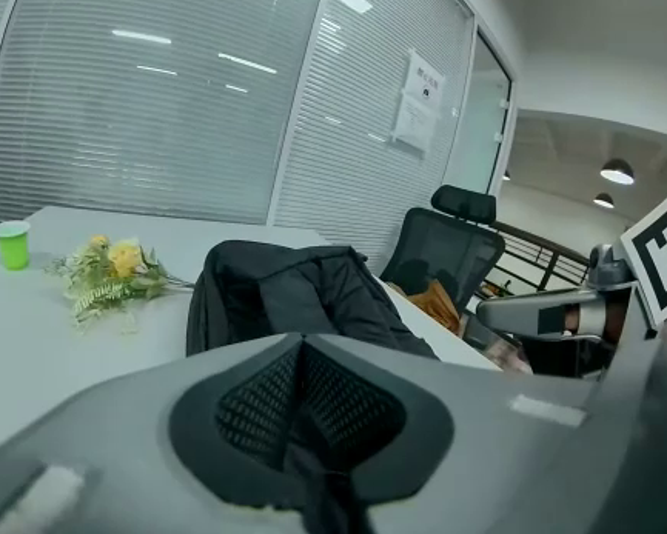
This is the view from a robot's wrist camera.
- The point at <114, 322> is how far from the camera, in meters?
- 0.25 m.
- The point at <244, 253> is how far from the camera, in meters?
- 0.30 m.
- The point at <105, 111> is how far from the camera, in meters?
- 0.39 m.
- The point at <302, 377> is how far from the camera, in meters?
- 0.11 m.
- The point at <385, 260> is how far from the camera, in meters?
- 1.42 m.
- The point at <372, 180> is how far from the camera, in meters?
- 1.07 m.
